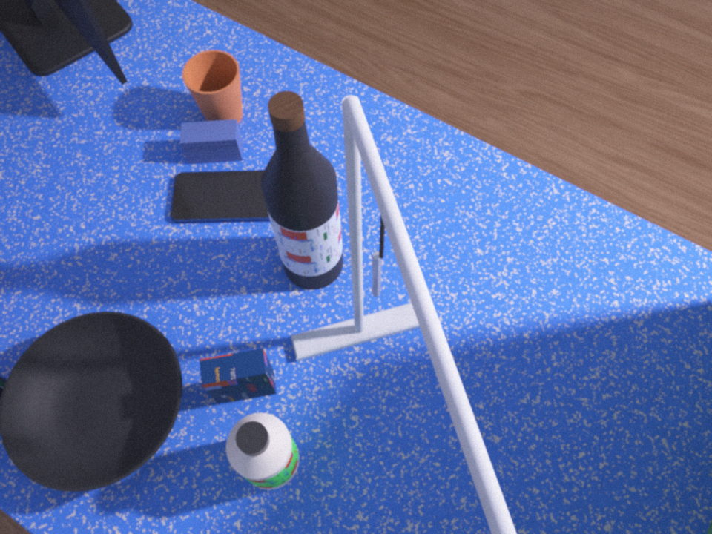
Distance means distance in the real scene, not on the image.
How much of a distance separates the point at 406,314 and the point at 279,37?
154.5 cm

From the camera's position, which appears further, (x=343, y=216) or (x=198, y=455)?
(x=343, y=216)

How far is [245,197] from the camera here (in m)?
0.844

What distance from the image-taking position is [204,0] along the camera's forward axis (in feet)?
6.999

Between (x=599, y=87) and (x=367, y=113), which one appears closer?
(x=367, y=113)

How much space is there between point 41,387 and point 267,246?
0.307 meters

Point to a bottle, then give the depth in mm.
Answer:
[302,199], 615 mm

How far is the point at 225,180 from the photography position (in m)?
0.856

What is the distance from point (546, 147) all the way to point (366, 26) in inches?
27.77

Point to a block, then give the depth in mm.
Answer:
(211, 142), 837 mm

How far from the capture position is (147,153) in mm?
887

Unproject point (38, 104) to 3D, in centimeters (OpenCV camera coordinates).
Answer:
(-45.8, -23.4, 92.7)

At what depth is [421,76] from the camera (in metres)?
1.976

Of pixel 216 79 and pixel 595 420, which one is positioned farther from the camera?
pixel 216 79

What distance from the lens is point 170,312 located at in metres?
0.784

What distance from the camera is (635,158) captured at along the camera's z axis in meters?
1.833

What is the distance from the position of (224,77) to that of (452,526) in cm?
63.8

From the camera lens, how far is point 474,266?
80.4 cm

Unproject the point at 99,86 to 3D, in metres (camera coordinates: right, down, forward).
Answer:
(-0.376, -0.264, 0.940)
